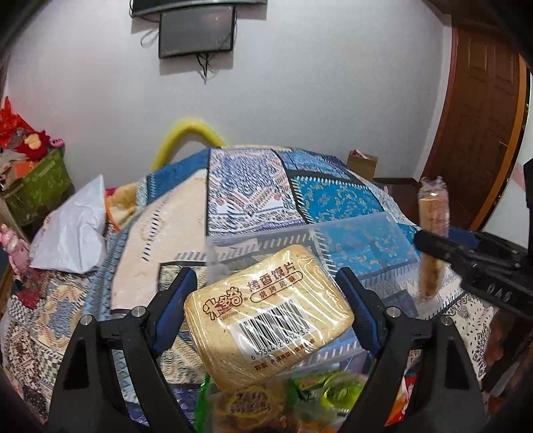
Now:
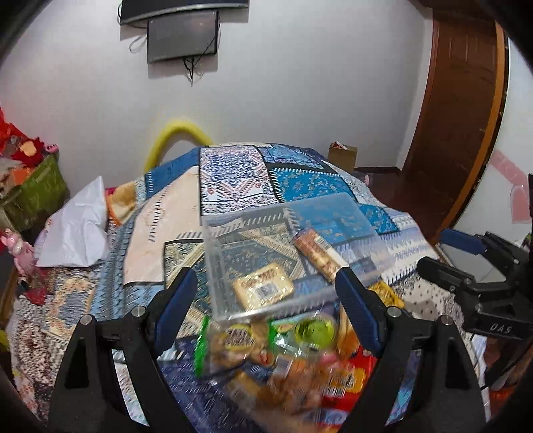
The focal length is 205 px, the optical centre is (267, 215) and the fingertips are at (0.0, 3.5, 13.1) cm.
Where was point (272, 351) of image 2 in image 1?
[293, 415]
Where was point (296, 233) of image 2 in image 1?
[324, 259]
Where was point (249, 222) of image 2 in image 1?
[267, 244]
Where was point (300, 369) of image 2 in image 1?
out of view
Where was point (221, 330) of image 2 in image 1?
[228, 394]
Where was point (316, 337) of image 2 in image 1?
[347, 401]
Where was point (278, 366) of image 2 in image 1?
out of view
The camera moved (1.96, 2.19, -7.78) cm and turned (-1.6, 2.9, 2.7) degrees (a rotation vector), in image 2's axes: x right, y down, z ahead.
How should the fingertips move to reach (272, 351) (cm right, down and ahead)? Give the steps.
In image 1: (293, 415)
Lens distortion: too large to triangulate
Depth by eye ~ 20.4 cm
Right of the camera ~ 0.7 cm
Down from the camera ~ 16.2 cm
Offset = (right, down, depth) - fingertips = (0.7, 16.2, 20.4) - (0.0, 3.5, 13.1) = (0.7, 12.7, 7.3) cm
Between the fingers? no
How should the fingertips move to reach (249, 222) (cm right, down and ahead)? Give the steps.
In image 1: (267, 244)
Lens distortion: small
Without the rotation = (267, 244) rotated by (1.6, -2.9, -2.7) degrees = (258, 238)
Shift in y = 238 - 222 = 16 px
Pixels from centre = 238 - 215 = 23 px
Depth = (focal length * move down - pixels from centre * move ahead) / shift = (205 * 2.19 - 23 * (-7.78)) / 16 = (448.95 - (-178.94)) / 16 = 627.89 / 16 = 39.2 cm
Right of the camera = (x - centre x) * depth / focal length = (249 - 267) * 39.2 / 205 = -3.4 cm
Down from the camera = (y - centre y) * depth / focal length = (222 - 215) * 39.2 / 205 = 1.3 cm
Offset = (right, down, depth) - fingertips = (-3.4, 1.3, 39.2) - (0.0, 3.5, 13.1) = (-3.4, -2.2, 26.1) cm
Between the fingers? no
